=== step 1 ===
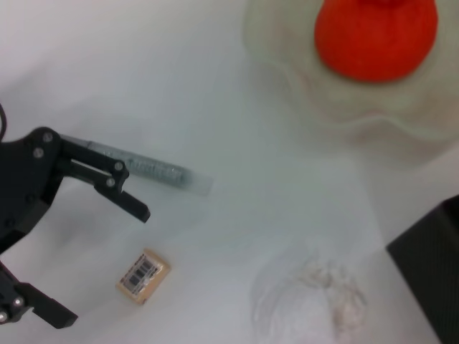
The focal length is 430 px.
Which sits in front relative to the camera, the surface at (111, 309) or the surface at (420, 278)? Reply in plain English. The nearer one is the surface at (420, 278).
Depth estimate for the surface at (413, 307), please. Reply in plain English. Around 28.0 cm.
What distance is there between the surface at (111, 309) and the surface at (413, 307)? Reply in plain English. Somewhere around 20.1 cm.
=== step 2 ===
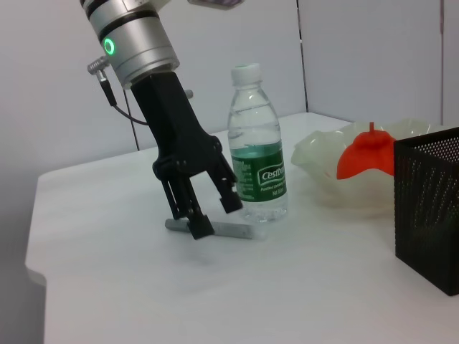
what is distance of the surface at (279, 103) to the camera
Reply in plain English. Around 99.3 cm.
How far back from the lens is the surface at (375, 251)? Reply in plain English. It's 41.3 cm away.
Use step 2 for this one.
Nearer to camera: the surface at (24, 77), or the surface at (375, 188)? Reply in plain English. The surface at (375, 188).
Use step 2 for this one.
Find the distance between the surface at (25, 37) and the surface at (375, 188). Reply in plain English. Roughly 67.0 cm.
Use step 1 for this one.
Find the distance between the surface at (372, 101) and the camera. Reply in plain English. 33.0 cm or so.
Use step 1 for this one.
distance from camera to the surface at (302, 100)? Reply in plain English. Estimated at 33.9 cm.
